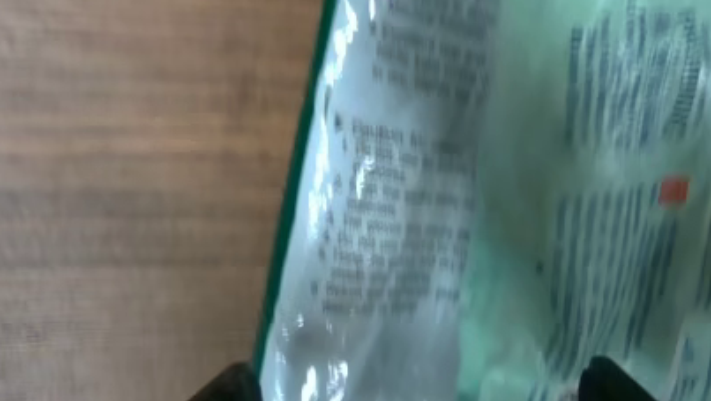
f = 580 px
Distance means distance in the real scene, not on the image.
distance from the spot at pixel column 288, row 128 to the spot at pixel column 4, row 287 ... 0.064 m
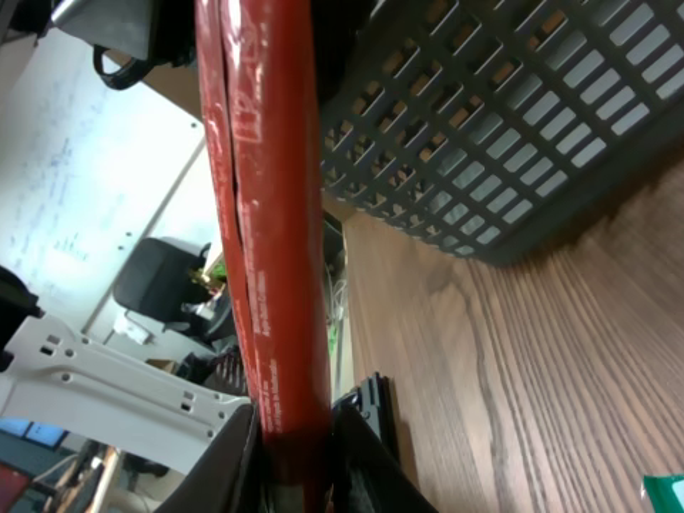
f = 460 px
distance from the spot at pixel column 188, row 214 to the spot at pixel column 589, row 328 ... 2.481 m
